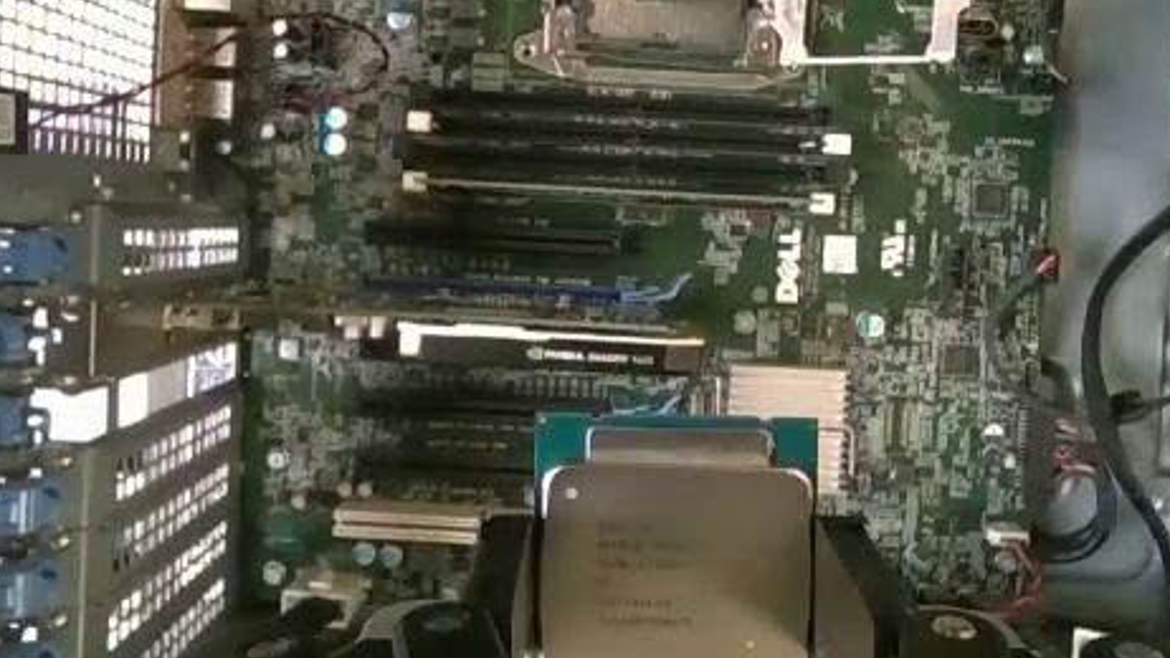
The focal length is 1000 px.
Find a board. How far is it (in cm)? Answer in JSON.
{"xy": [631, 203], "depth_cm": 35.7}
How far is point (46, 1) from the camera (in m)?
0.256
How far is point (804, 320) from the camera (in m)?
0.360
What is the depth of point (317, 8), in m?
0.354
